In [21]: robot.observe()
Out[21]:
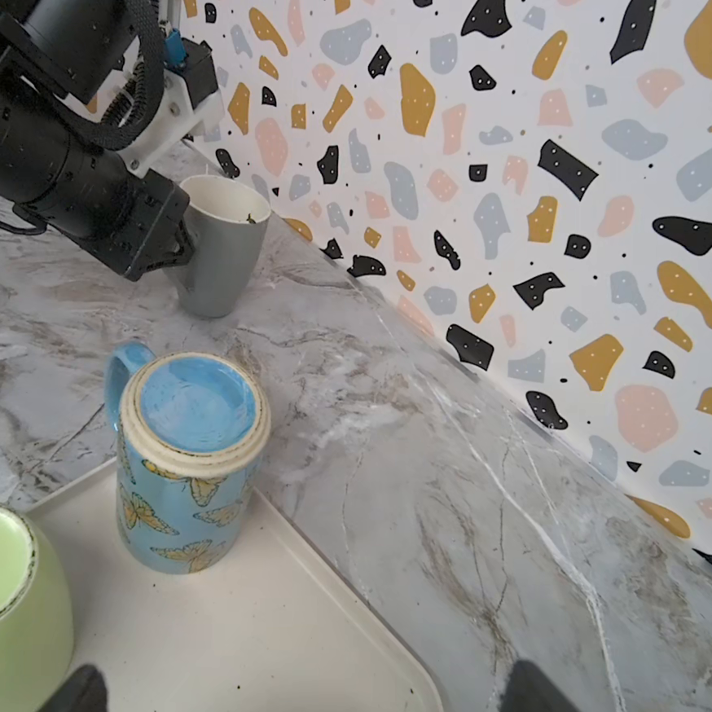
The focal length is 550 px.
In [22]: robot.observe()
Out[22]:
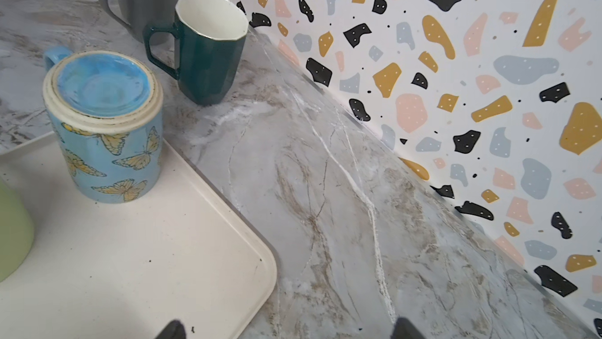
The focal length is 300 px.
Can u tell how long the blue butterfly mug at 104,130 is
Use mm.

134 mm

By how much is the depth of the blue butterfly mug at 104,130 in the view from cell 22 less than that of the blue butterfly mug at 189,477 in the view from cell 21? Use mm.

54 mm

